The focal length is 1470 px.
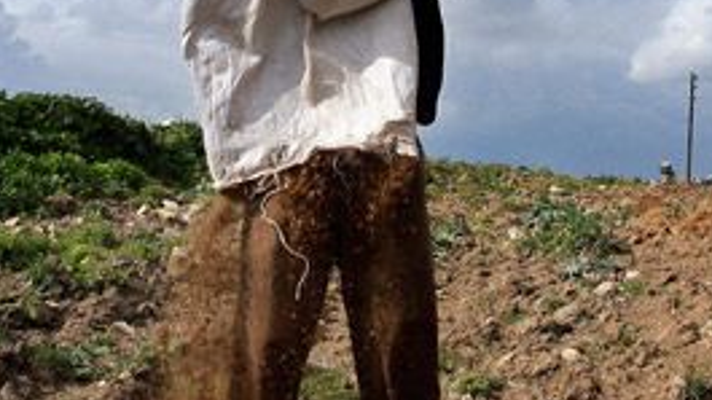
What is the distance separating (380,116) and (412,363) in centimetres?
62

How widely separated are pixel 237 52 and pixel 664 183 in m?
9.65

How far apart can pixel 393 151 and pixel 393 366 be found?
0.54 meters

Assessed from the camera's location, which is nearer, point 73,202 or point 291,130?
point 291,130

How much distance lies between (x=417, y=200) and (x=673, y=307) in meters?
3.42

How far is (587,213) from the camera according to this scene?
9495 millimetres

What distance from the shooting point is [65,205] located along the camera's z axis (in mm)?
10526

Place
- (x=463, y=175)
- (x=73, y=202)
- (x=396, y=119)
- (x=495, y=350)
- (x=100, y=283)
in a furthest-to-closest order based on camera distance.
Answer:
(x=463, y=175)
(x=73, y=202)
(x=100, y=283)
(x=495, y=350)
(x=396, y=119)

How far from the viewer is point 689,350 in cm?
600

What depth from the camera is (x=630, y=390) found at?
5.55 meters

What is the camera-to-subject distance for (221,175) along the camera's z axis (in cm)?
352

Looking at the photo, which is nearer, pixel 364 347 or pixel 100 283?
pixel 364 347

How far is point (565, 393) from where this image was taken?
5.55 m

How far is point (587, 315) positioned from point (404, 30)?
142 inches

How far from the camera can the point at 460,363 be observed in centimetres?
631

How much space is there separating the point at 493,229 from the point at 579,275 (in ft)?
5.89

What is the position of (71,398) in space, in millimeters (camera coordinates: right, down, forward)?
(-1091, 763, 5780)

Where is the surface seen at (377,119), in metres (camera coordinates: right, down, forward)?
(0.05, -0.19, 3.41)

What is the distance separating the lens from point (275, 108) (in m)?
3.51

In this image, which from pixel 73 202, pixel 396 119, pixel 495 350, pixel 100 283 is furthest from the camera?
pixel 73 202

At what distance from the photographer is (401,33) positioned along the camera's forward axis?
3.49 m

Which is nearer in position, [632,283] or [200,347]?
[200,347]

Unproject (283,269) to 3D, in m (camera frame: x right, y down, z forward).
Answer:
(-0.17, 0.16, 3.47)
